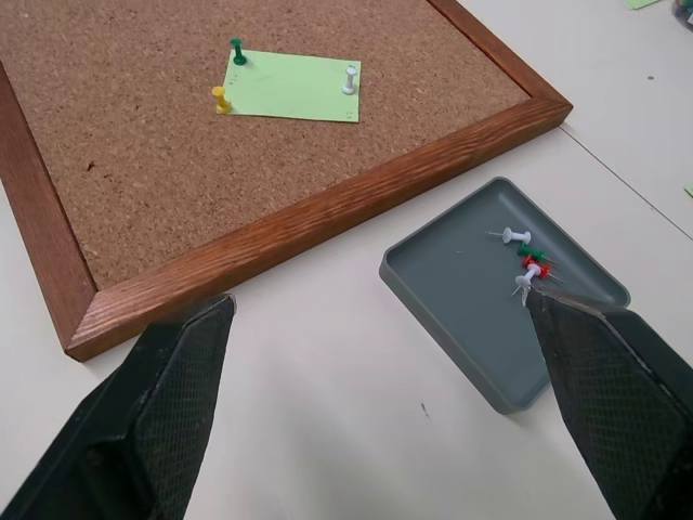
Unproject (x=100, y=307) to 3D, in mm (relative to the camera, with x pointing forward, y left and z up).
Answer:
(171, 98, -19)

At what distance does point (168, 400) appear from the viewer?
0.067 m

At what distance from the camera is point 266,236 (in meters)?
0.196

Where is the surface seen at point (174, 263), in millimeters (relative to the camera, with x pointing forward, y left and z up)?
(184, 72, -2)

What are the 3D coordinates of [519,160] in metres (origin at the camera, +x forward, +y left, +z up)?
(0.261, -0.109, 0.061)

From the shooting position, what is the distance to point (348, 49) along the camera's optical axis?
0.267m

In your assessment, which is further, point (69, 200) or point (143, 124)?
point (143, 124)

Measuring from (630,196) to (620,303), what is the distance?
0.084 metres

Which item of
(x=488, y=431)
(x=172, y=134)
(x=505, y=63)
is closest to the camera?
(x=488, y=431)

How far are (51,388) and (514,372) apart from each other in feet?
0.646

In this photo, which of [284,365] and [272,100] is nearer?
[284,365]

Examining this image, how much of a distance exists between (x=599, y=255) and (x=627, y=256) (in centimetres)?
1.8

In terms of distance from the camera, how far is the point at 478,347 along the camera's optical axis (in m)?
0.199

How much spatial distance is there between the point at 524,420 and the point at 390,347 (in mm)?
67

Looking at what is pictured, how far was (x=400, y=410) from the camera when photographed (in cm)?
18.3

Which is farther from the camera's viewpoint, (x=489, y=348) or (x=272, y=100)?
(x=272, y=100)

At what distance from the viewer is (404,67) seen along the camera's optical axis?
0.876 feet

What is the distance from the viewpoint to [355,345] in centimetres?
19.4

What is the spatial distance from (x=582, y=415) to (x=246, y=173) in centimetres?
17.7

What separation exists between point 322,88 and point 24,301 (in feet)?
0.601

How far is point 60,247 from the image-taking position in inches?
7.13

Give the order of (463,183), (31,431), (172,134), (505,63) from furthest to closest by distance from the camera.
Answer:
(505,63) → (463,183) → (172,134) → (31,431)

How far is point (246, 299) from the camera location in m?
0.196
